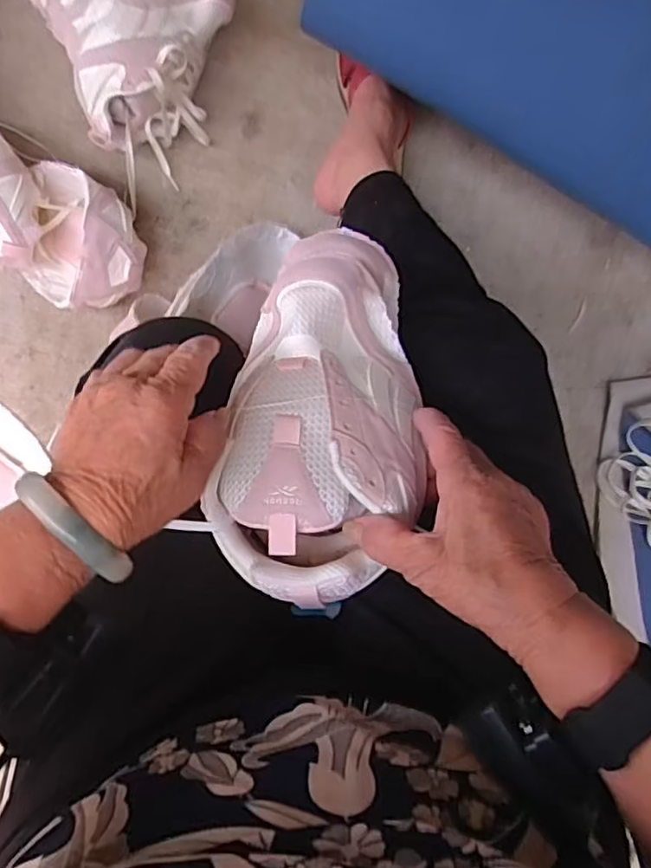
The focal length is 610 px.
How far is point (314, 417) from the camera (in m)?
0.354
